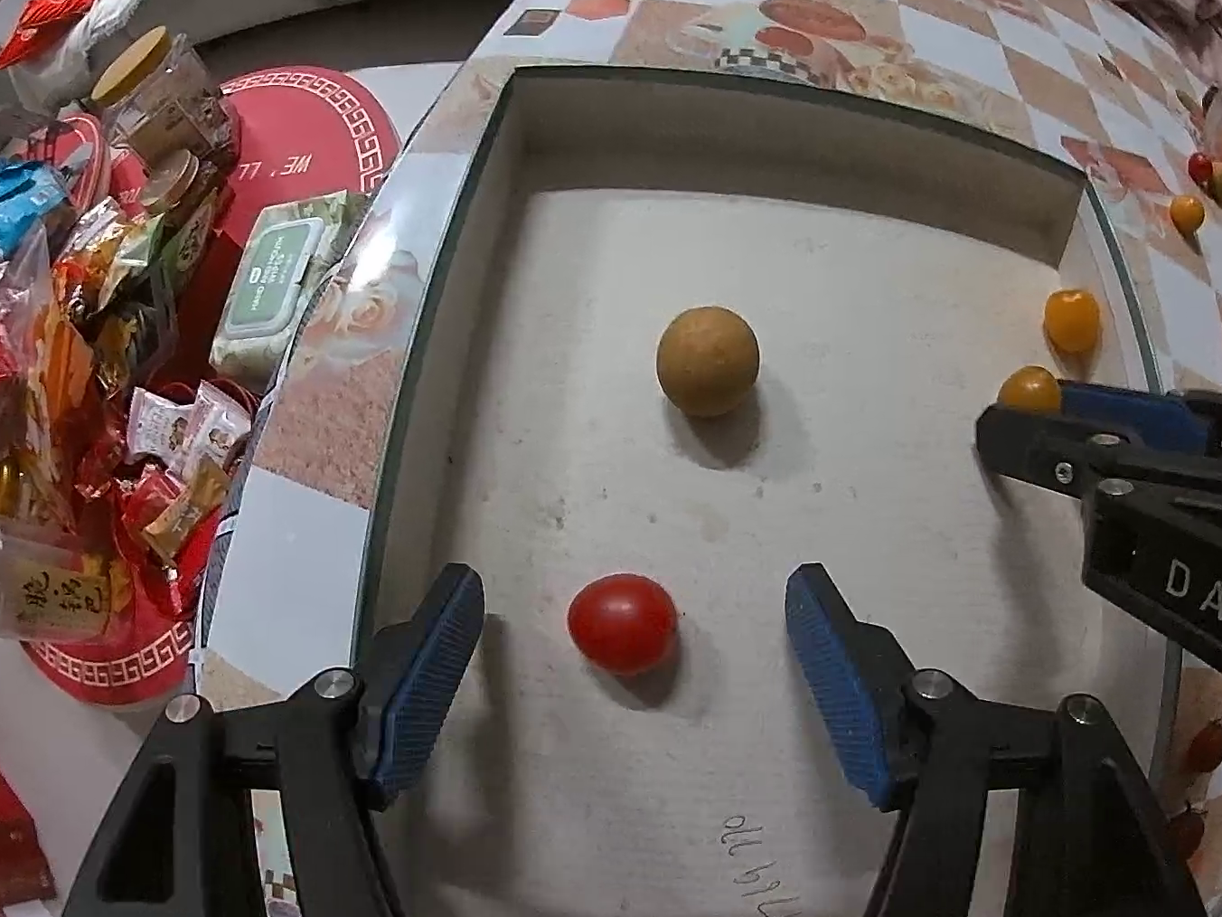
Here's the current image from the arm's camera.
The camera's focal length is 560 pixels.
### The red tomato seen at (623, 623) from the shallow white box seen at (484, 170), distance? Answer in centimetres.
12.3

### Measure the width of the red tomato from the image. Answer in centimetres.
2.3

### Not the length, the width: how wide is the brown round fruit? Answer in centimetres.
2.5

